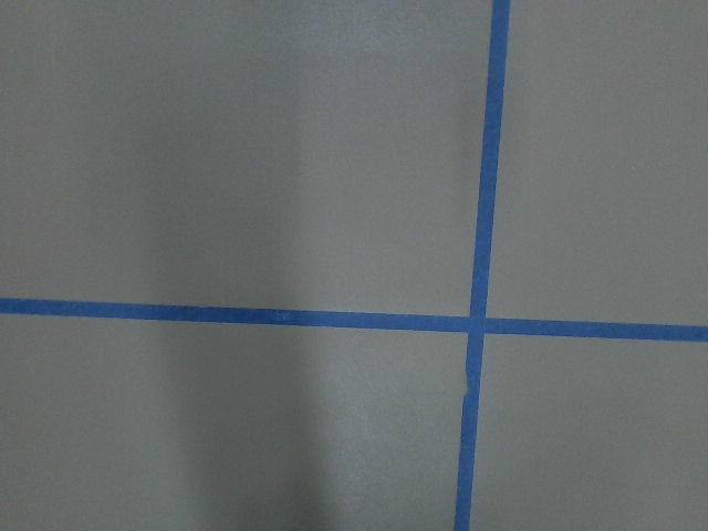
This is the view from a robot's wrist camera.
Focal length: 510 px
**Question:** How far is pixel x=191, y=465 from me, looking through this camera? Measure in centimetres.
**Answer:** I'd estimate 33.5 centimetres.

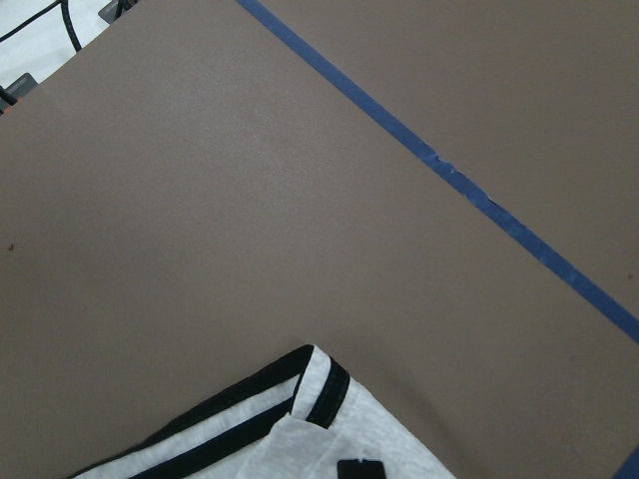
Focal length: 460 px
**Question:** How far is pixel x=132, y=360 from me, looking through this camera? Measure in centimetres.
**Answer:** I'd estimate 25.4 centimetres.

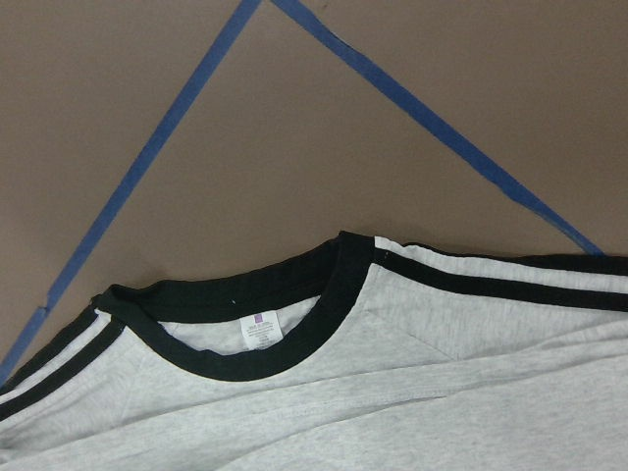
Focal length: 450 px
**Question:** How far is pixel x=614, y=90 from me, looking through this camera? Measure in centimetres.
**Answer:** I'd estimate 24.4 centimetres.

